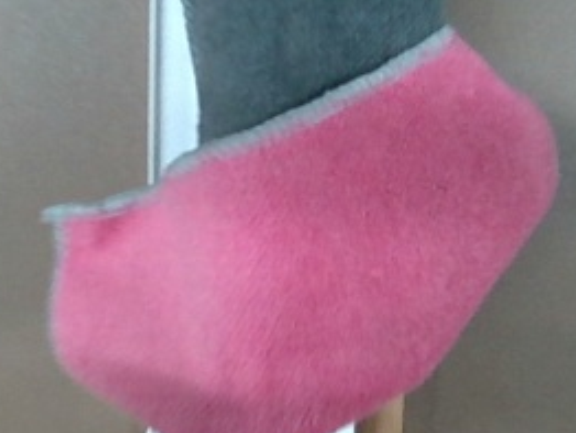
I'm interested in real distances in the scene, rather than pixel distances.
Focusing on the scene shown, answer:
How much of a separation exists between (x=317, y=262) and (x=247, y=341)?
2.7 centimetres

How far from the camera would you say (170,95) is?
33.7cm

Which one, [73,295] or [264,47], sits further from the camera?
[73,295]

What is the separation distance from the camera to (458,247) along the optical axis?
0.245 m

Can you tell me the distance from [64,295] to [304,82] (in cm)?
10.8

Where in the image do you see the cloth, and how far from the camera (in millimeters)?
[313,253], 220 millimeters

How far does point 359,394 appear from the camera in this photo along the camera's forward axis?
0.231 metres

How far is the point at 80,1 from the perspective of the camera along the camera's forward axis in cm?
32.9

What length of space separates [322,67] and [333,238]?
0.146 ft

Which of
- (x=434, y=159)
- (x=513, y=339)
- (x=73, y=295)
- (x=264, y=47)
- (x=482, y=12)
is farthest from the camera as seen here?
(x=513, y=339)

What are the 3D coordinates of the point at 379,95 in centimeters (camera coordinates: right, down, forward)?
(2.3, -3.2, 22.6)

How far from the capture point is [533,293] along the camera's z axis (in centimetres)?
36.2

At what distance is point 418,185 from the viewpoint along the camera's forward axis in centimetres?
23.6

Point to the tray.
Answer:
[172,12]

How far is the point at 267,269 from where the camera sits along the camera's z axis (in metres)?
0.215

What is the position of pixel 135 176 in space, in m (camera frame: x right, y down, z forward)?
(-0.062, -0.016, 0.342)

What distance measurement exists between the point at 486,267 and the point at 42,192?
181mm

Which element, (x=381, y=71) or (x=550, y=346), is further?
(x=550, y=346)

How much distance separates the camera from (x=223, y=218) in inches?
8.45
